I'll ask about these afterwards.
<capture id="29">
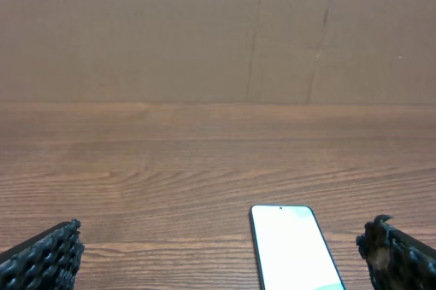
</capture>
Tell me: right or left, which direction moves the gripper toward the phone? right
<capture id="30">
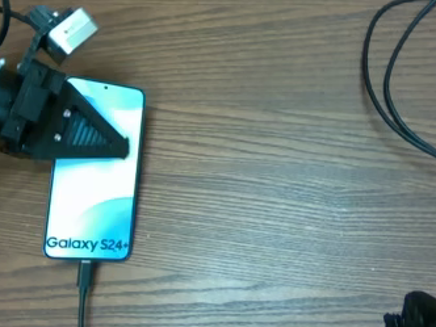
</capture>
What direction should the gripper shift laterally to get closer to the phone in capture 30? left
